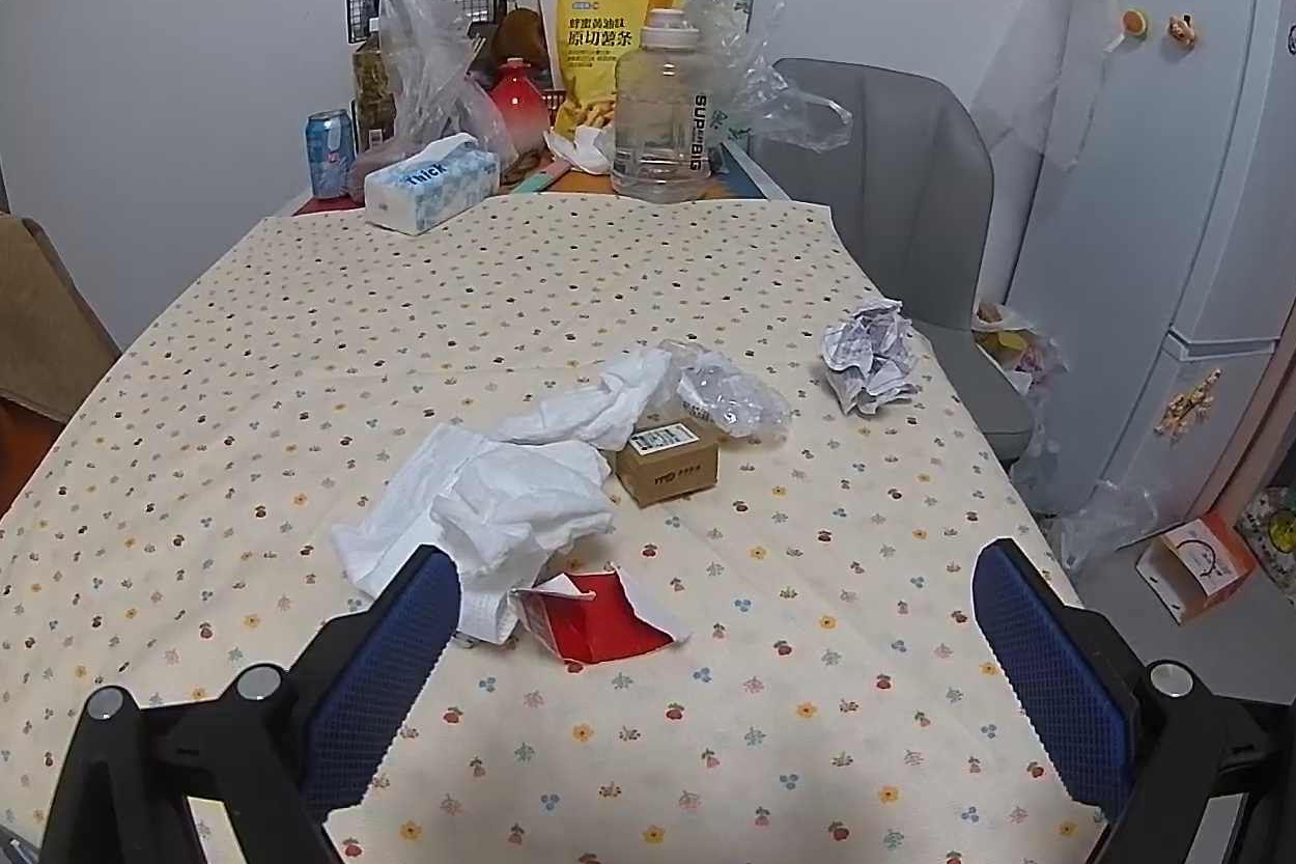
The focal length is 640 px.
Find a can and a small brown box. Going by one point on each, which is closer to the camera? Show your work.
Can: pixel (328, 151), depth ≈ 66.8 cm
Small brown box: pixel (668, 468), depth ≈ 31.8 cm
Compare the depths: 31.8 < 66.8
Answer: small brown box
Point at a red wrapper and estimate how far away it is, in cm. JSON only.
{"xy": [600, 623], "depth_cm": 25.0}
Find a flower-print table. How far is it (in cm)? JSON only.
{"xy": [300, 369], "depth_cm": 39.1}
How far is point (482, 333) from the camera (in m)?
0.46
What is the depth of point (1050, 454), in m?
1.26
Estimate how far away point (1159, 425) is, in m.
1.02
